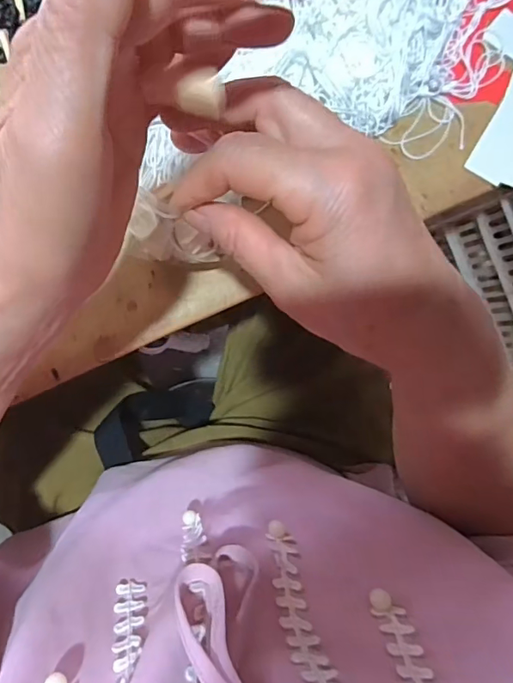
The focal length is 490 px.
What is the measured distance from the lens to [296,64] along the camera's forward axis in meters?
0.317

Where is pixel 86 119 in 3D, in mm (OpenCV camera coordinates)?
(-46, -58, 120)

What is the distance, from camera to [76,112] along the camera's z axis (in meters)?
0.118

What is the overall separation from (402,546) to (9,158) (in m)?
0.279

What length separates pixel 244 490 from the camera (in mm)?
361

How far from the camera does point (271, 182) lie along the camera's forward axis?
176 millimetres

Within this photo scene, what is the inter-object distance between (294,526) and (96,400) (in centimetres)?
28.1

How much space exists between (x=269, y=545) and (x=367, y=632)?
0.063m

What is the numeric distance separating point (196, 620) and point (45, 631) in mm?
74

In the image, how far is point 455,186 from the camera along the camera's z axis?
0.367m

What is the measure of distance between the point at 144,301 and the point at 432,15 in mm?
266

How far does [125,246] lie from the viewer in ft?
1.065

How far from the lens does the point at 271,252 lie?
199 mm

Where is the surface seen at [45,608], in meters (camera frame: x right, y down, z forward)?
(-0.110, 0.135, 0.232)

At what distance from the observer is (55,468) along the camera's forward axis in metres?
0.418

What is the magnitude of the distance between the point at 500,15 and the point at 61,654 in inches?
19.10

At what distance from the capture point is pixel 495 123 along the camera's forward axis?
37.6 cm

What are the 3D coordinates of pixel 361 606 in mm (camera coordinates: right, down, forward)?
(47, 134, 260)
